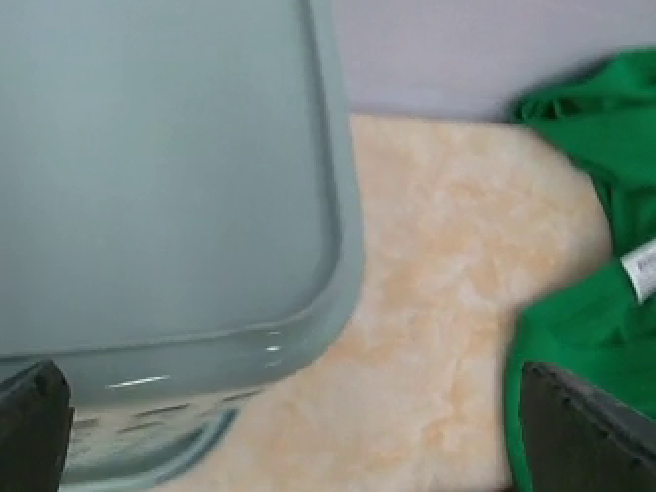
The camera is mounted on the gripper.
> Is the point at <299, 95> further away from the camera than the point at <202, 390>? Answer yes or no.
Yes
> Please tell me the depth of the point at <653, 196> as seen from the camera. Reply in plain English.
46.9 centimeters or so.
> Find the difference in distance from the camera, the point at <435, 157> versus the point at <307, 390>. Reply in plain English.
Close to 7.7 centimeters.
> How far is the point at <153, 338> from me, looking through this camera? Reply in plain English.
Close to 16.1 centimeters.
